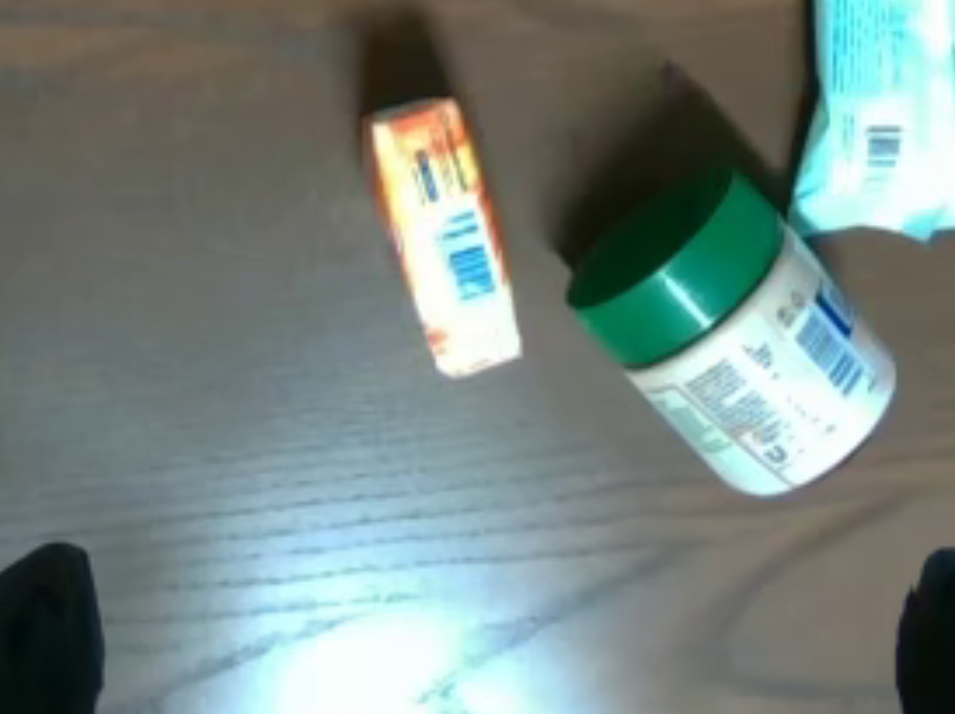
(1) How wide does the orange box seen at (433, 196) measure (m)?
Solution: Approximately 0.027 metres.
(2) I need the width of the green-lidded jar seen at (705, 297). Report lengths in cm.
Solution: Approximately 6.2 centimetres.
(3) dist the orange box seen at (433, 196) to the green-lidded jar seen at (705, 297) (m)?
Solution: Approximately 0.080 metres.
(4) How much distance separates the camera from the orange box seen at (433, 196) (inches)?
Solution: Approximately 12.1 inches.
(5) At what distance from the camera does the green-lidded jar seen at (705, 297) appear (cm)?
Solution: Approximately 31.3 centimetres.
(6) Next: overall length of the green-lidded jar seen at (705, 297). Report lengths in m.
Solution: Approximately 0.092 metres.
